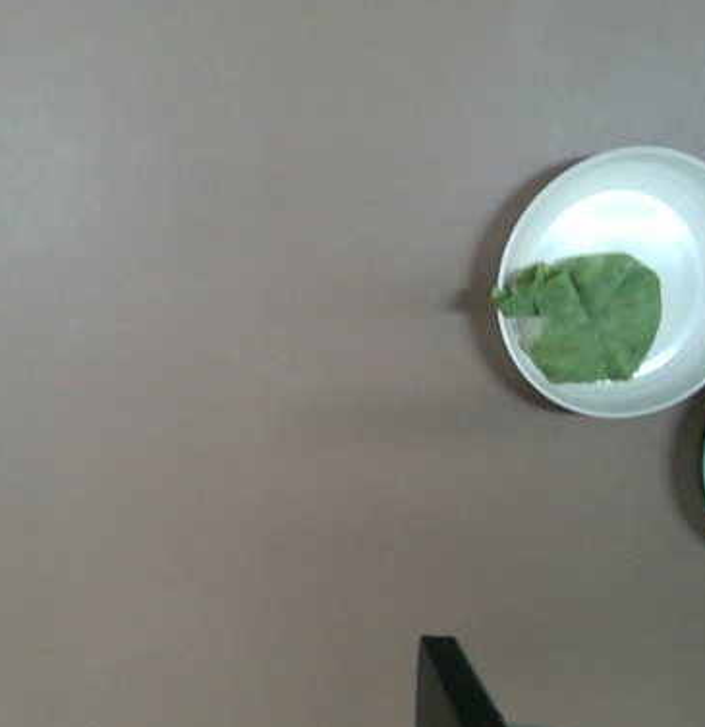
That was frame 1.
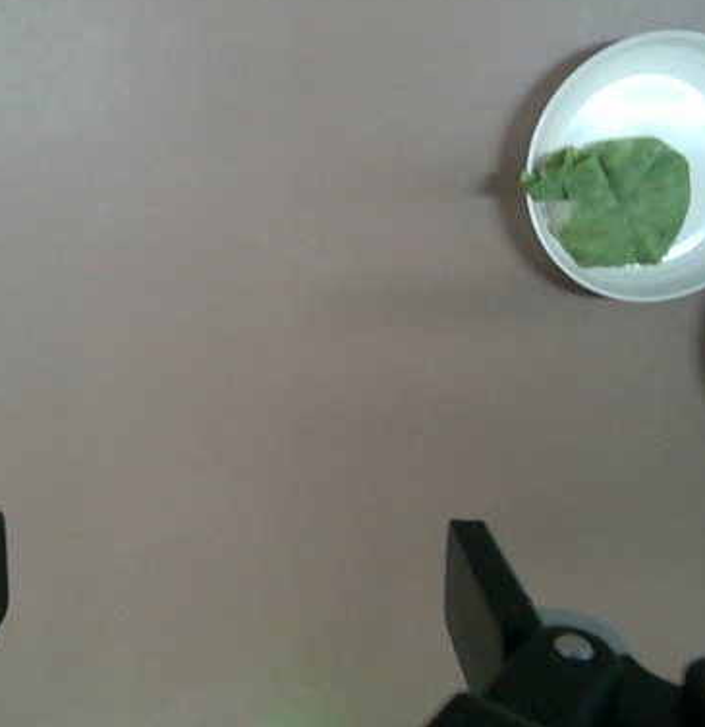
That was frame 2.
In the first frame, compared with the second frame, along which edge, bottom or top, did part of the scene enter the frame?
top
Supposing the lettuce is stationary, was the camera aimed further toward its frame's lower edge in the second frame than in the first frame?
yes
